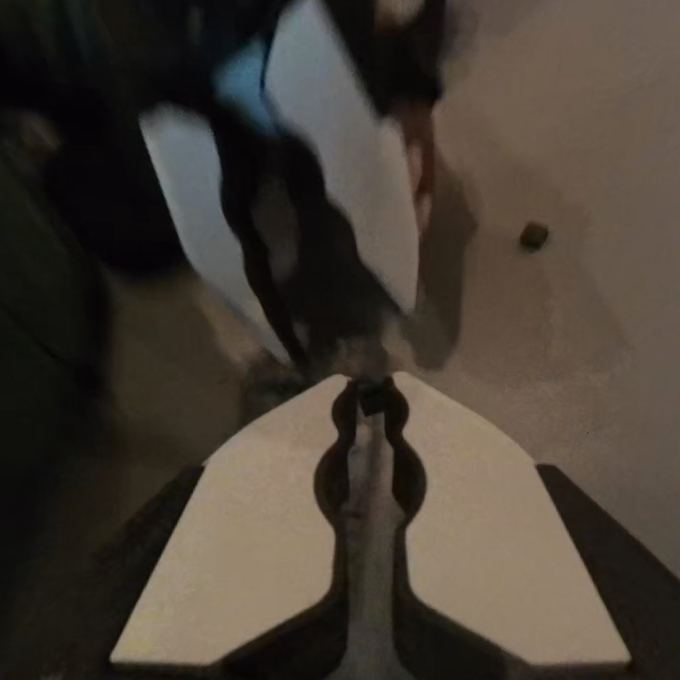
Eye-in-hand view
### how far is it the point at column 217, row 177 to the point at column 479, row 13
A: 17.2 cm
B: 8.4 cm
A

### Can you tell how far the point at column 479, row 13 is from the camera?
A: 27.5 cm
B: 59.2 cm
A

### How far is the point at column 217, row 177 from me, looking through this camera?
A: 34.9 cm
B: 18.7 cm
B

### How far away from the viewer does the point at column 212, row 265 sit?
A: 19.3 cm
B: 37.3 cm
A

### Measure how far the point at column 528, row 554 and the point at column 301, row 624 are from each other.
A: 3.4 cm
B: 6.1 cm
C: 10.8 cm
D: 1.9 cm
A

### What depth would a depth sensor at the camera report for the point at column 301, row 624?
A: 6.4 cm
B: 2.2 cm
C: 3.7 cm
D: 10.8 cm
A

